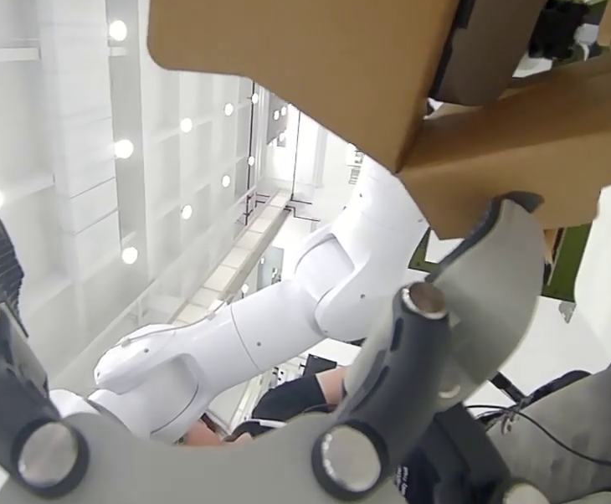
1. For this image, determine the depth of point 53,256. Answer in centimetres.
385.4 cm
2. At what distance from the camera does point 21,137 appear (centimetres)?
314.0 cm
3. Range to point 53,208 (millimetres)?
3687 mm
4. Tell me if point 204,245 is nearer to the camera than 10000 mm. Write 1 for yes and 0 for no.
1
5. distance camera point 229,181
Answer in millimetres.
6321 mm
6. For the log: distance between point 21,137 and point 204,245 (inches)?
127.9 in
